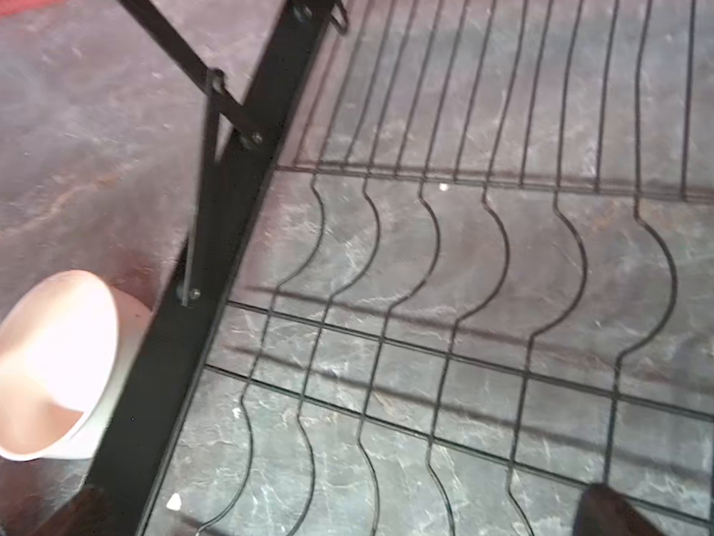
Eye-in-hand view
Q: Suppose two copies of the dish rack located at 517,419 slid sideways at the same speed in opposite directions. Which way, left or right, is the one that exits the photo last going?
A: left
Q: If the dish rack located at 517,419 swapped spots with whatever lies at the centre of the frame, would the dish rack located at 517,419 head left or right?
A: left
